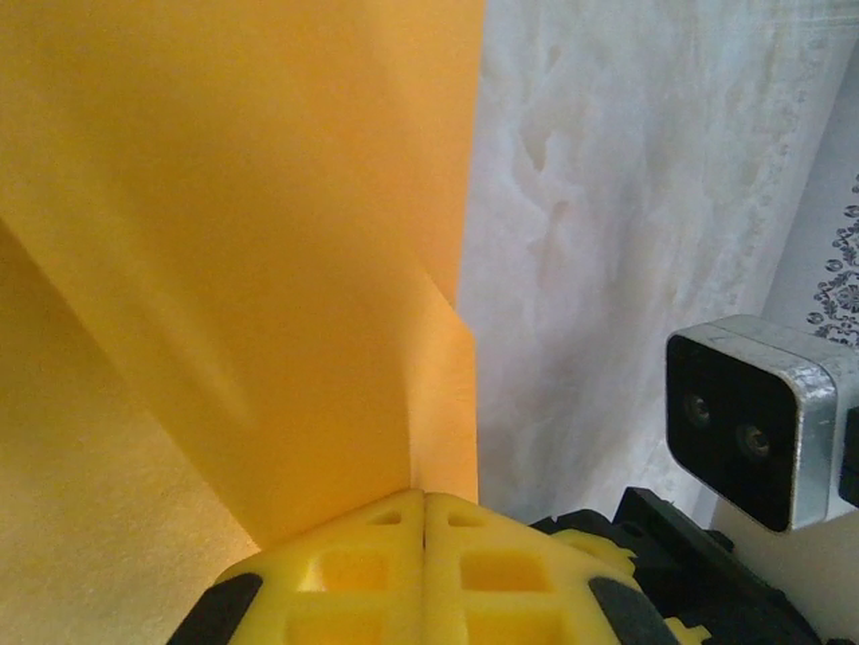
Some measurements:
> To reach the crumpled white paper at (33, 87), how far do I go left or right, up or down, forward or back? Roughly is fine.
not found
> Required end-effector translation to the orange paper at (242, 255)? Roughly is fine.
left 0.02 m; up 0.05 m; back 0.01 m
